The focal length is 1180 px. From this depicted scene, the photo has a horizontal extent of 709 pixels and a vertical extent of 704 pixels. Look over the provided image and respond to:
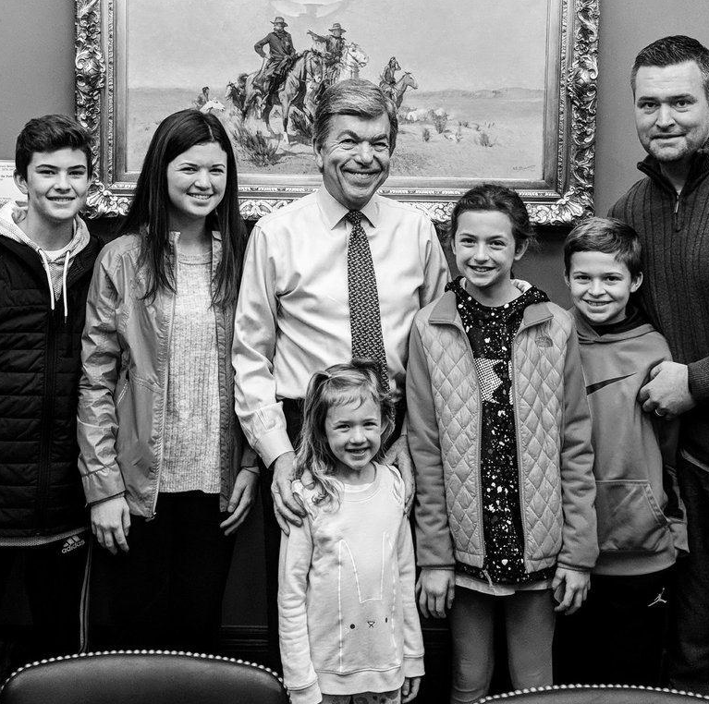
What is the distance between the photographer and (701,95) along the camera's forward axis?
2669mm

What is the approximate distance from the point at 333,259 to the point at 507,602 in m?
0.87

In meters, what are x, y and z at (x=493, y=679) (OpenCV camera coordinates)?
(0.36, 0.85, 3.06)

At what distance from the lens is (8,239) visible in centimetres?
267

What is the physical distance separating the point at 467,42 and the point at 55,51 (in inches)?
47.5

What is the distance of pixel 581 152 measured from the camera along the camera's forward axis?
11.5ft

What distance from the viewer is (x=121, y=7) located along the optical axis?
3397 millimetres

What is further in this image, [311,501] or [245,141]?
[245,141]

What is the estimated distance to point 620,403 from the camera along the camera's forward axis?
107 inches

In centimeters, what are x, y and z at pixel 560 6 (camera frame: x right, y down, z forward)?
(60, -101, 349)

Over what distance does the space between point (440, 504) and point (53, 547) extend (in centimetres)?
92

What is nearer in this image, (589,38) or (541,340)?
(541,340)

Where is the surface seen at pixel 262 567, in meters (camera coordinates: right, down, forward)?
(-0.28, 0.66, 3.60)

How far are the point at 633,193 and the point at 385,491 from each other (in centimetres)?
98

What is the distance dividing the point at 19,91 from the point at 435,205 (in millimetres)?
1269

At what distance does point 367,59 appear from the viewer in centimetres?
349

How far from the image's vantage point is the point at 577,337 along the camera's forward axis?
2696 mm

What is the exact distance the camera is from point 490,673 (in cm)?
268

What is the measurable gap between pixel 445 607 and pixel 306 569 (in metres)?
0.37

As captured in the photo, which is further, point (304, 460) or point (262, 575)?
point (262, 575)

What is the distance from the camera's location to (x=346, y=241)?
8.79 ft
